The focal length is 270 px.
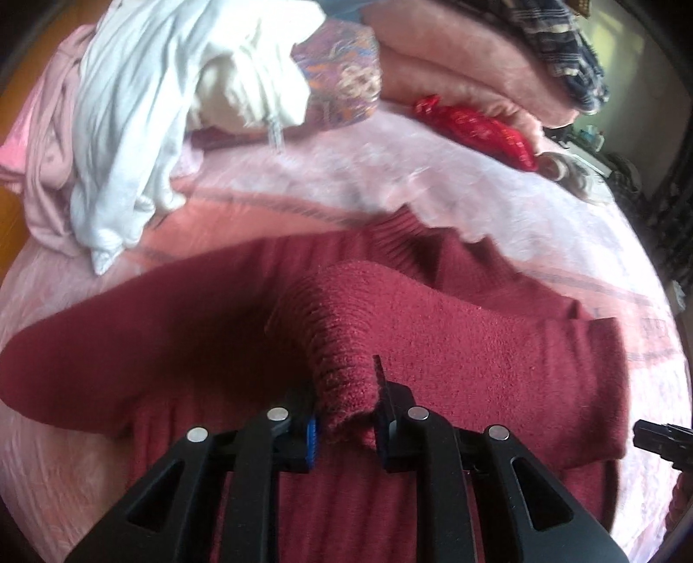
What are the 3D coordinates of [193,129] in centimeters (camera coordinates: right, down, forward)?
(-18.7, -20.4, 24.3)

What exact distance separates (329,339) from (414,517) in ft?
0.48

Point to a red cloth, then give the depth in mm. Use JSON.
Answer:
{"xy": [477, 126], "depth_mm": 423}

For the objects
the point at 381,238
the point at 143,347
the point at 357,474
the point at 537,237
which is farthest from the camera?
the point at 537,237

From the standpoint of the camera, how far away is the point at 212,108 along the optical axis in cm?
21.9

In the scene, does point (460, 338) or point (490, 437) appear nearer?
point (490, 437)

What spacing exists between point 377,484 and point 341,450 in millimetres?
35

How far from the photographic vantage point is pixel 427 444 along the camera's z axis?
2.47 inches

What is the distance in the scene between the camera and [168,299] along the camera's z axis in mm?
203

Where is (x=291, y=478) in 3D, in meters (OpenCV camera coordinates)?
(-0.035, 0.118, 0.139)

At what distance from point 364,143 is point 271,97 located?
203mm

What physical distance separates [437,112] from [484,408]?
568 millimetres

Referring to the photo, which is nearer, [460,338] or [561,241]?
[460,338]

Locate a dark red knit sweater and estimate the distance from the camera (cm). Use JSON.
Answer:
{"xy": [477, 368], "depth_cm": 17.5}

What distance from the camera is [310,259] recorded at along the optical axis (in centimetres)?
22.9

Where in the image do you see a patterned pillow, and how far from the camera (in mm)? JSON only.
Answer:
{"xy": [342, 74], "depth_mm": 259}

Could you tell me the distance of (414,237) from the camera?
256 mm

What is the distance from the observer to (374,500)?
13.6cm

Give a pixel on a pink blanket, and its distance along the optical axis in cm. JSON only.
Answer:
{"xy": [390, 182], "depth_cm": 32.7}

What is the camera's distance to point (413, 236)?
25.8 cm

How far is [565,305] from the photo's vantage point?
21.9 centimetres
